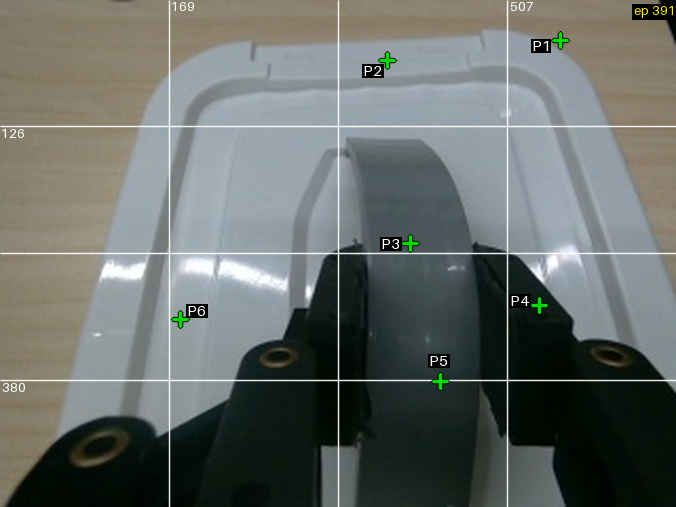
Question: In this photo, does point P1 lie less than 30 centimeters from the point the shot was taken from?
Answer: Yes

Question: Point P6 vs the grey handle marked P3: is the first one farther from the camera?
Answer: Yes

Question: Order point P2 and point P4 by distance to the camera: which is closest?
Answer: Point P4

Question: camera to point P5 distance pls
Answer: ~8.4 centimeters

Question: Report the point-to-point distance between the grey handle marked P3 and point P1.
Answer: ~15.5 centimeters

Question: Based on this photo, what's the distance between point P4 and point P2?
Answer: ~14.1 centimeters

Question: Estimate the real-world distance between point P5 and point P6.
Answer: ~8.9 centimeters

